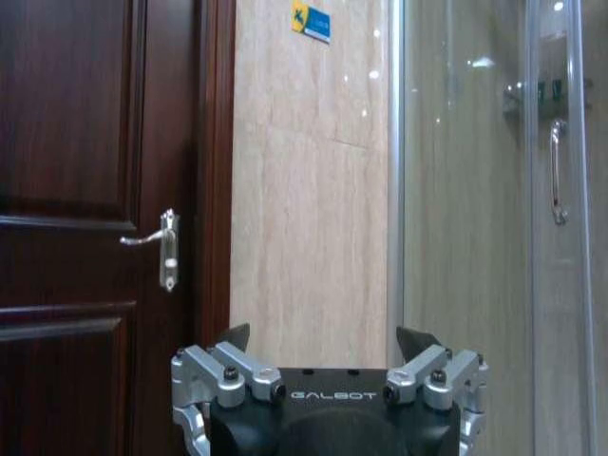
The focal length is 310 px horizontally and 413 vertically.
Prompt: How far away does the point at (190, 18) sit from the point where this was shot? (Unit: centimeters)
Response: 74.6 cm.

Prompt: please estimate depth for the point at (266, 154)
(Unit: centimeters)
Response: 75.6 cm.

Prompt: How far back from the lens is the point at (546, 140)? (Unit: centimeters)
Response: 60.2 cm.

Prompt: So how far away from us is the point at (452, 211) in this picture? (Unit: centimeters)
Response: 77.4 cm.

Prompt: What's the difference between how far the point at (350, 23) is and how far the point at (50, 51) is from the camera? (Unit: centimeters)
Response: 24.2 cm.

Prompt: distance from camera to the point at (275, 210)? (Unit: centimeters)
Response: 76.1 cm.

